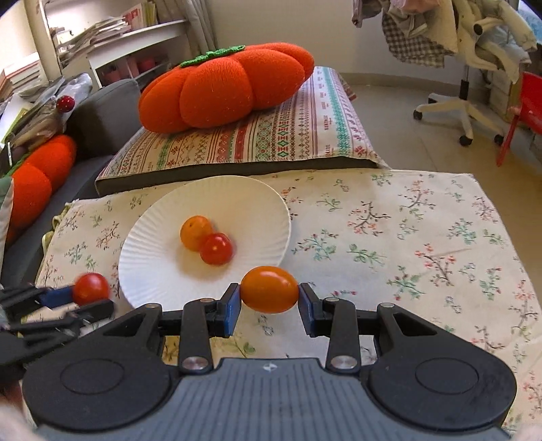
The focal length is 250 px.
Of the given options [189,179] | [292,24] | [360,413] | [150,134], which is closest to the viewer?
[360,413]

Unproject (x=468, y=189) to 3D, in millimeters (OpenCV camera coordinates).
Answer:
(318, -66, 305)

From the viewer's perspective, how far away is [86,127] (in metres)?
0.497

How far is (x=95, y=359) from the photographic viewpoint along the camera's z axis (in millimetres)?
49

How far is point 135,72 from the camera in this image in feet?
4.188

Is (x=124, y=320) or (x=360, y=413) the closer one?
(x=360, y=413)

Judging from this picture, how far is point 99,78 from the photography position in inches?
42.83

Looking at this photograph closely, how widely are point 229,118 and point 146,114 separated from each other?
0.166 m

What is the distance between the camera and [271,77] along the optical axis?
344mm

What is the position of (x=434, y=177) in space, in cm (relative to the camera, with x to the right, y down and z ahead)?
(26.2, -8.5, 33.3)

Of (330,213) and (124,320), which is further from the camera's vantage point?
(330,213)

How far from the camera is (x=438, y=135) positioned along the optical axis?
3.194 feet

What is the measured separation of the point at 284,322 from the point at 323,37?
1.876 metres

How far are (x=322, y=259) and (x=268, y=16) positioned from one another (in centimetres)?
186.1

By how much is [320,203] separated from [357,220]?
0.186ft

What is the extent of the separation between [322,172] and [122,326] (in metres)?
0.339

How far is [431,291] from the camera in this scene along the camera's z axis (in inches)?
8.73

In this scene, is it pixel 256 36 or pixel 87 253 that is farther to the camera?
pixel 256 36

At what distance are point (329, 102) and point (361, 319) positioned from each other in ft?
1.443

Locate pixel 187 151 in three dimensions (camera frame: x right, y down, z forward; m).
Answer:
(-0.142, -0.136, 0.403)

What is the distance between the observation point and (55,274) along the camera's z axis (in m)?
0.318

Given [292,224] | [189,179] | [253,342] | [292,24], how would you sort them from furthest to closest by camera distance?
[292,24] > [189,179] > [292,224] > [253,342]

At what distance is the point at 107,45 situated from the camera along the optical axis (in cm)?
77.1
